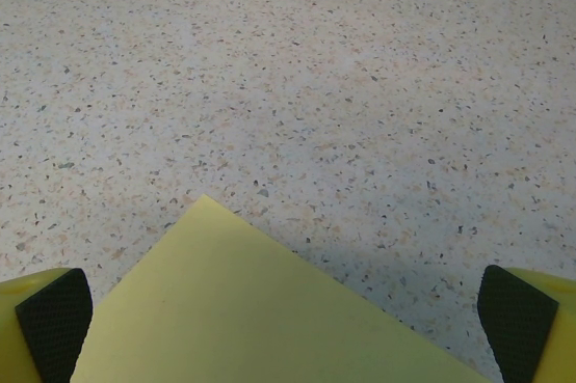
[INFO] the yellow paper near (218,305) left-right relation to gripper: left
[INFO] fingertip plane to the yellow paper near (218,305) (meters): 0.051
